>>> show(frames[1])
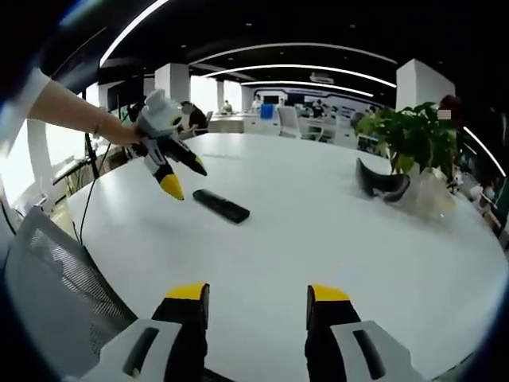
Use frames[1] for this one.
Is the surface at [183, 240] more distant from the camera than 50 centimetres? Nope.
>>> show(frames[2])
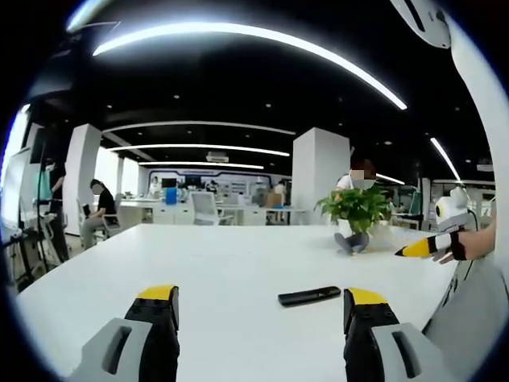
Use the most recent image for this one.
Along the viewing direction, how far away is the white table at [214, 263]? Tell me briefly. Roughly 50.4 centimetres.
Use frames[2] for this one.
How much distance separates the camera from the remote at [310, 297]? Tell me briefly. Estimated at 29.9 centimetres.
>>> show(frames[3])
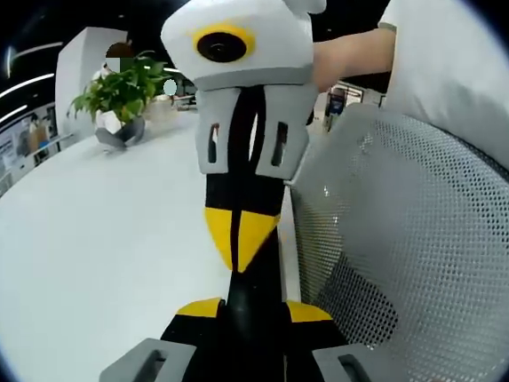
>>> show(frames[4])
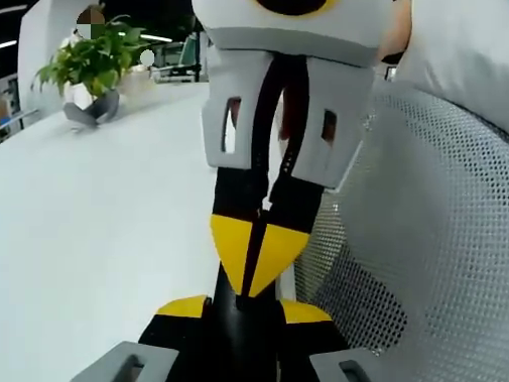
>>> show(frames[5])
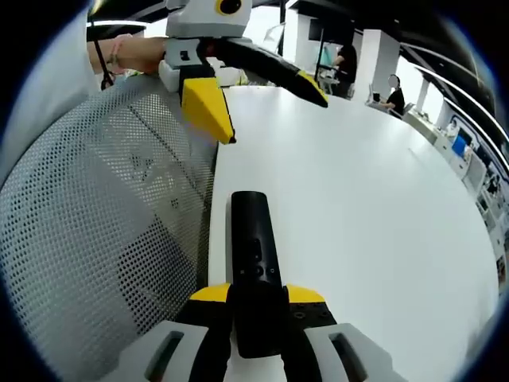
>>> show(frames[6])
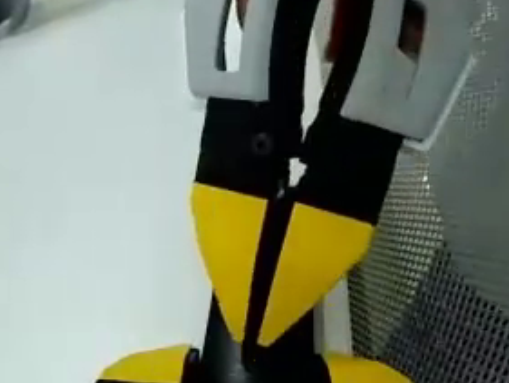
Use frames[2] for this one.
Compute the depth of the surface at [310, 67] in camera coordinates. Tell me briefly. I'd estimate 168.2 centimetres.
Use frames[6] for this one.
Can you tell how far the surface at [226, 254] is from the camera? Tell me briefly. Around 10.2 centimetres.
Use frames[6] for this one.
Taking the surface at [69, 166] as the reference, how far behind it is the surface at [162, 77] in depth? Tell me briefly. The gap is 10.8 centimetres.
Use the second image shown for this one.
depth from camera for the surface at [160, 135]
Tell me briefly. 405.1 centimetres.
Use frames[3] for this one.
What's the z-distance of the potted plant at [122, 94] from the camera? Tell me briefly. Looks like 42.2 centimetres.
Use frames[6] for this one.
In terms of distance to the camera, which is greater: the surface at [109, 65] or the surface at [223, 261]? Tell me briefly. It would be the surface at [109, 65].
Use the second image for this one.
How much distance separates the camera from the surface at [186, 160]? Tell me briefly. It's 546.2 centimetres away.
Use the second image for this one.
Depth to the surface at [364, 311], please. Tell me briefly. I'd estimate 6.0 centimetres.
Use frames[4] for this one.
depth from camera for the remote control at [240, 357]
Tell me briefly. That's 7.6 centimetres.
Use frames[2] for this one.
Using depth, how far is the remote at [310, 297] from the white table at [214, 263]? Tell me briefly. I'd say 32.3 centimetres.
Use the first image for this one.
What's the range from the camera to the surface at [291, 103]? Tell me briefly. Approximately 472.3 centimetres.
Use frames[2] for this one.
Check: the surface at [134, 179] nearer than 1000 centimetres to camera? Yep.
